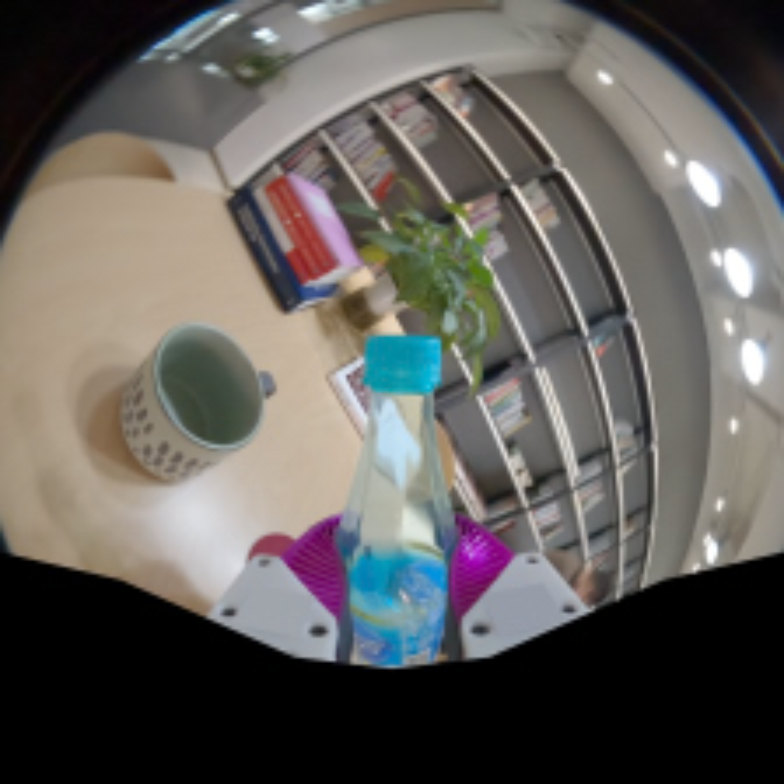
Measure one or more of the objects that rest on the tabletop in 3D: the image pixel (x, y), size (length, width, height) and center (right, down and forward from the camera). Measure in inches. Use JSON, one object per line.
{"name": "spotted ceramic mug", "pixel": [197, 400], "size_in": [4.3, 3.9, 3.6], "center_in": [-6.2, 0.5, 7.7]}

